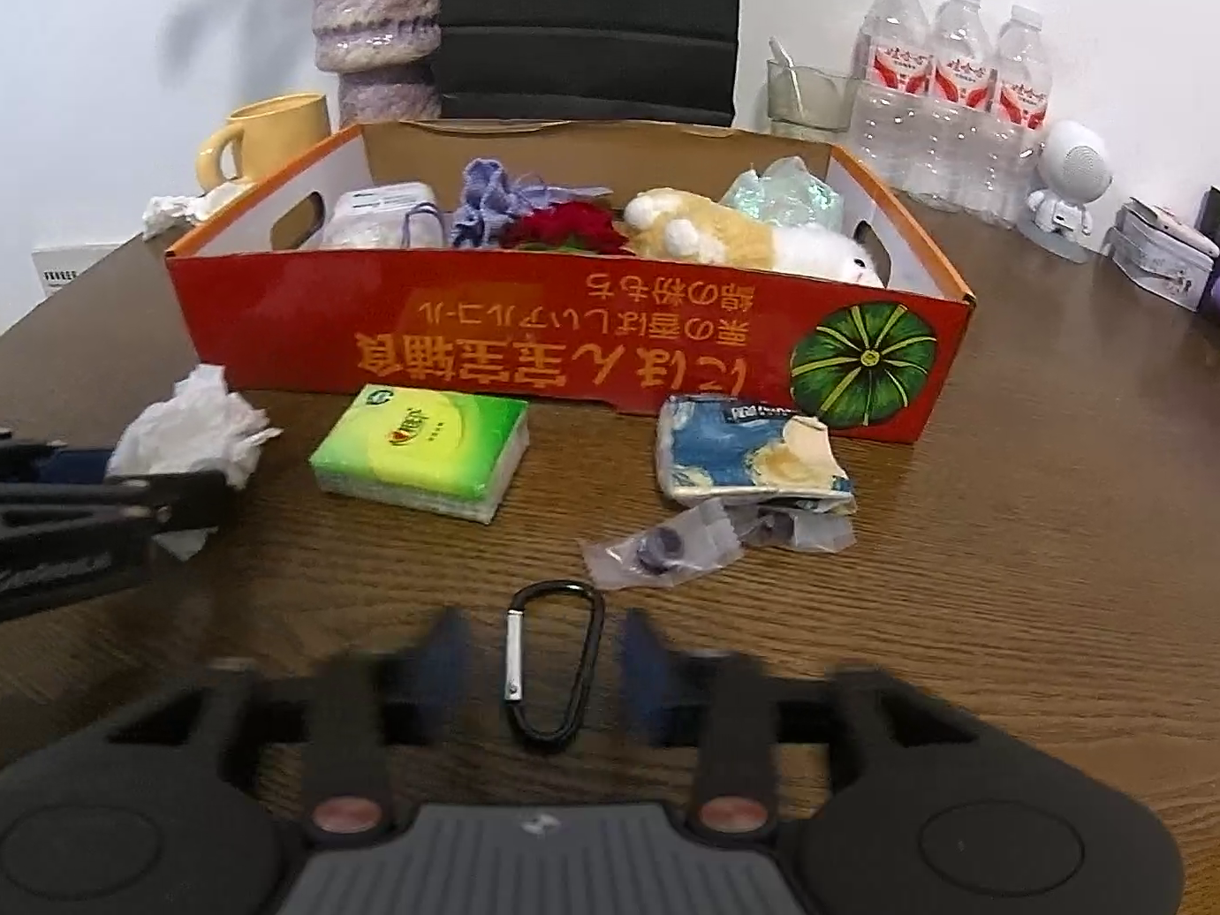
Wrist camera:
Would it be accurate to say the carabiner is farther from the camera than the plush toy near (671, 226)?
no
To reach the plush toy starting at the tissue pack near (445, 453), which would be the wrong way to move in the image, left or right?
left
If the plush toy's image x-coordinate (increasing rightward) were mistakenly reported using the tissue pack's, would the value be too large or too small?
too small
